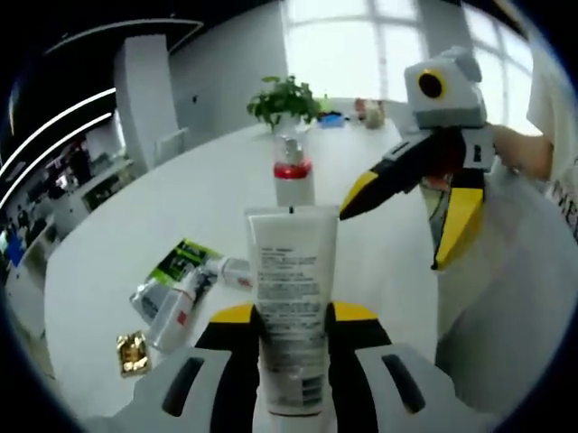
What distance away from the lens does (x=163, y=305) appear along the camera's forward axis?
0.175m

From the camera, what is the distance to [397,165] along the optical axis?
14.8cm

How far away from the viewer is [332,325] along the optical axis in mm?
79

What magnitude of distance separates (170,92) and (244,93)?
1.218m

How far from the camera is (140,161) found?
2.042 metres

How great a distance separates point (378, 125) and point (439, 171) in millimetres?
1113

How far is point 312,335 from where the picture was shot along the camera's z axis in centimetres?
9.7

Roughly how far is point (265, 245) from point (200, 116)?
359.1 cm

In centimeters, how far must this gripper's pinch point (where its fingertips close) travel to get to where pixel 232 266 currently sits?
12.6

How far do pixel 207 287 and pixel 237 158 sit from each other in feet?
1.931

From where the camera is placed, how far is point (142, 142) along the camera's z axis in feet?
6.181

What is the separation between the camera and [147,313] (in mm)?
189

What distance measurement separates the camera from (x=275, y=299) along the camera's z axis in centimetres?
10.5

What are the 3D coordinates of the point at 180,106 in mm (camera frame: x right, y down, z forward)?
(-2154, -2086, 2756)

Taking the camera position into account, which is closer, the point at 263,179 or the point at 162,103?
the point at 263,179

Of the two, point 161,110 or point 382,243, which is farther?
point 161,110

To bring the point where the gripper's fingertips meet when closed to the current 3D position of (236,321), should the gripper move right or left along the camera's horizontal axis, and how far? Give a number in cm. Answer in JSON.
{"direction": "left", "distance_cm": 2.6}

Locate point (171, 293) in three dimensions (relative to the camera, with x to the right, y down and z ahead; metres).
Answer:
(-0.151, 0.095, 0.189)

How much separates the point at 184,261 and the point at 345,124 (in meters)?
1.308

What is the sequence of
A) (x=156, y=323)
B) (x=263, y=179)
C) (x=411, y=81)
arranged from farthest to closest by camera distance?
(x=263, y=179), (x=156, y=323), (x=411, y=81)

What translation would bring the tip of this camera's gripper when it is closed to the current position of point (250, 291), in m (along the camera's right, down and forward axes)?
(-0.052, 0.044, 0.103)

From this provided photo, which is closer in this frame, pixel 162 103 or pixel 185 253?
pixel 185 253

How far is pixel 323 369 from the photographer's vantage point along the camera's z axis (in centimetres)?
9.2

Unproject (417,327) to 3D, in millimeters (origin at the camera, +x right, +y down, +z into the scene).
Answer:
(138, 124, 156)

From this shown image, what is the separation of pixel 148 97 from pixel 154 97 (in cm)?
11.5

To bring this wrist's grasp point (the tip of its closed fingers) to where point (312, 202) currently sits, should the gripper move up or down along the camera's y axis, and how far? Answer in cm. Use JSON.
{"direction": "up", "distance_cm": 6.7}

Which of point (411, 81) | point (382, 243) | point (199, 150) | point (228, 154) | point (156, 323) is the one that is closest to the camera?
point (411, 81)
